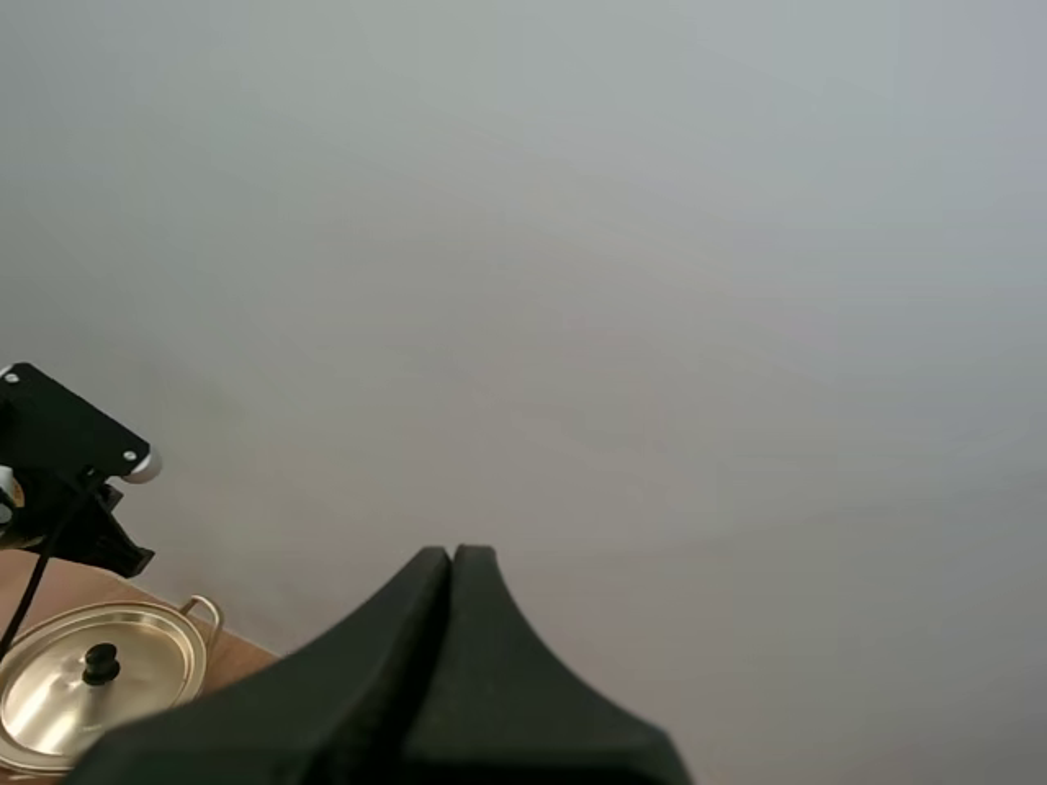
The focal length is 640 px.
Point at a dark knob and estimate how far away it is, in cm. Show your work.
Pixel: (100, 658)
Endpoints: (101, 643), (101, 684)
Apparent span = 684 - 643 = 41 px
True span ≈ 3.5 cm
Distance from the camera = focal length · true span / apparent span = 640 · 3.5 / 41 = 54.6 cm
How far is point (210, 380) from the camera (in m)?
0.572
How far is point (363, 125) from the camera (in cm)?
44.4
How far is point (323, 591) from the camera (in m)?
0.634
